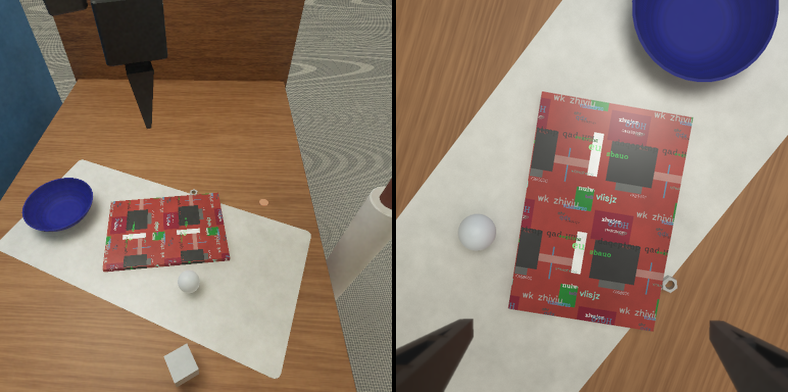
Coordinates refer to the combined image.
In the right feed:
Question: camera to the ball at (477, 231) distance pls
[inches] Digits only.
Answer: 15.2

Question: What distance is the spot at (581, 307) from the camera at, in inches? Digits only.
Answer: 16.6

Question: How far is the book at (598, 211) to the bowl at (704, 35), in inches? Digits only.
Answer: 8.8

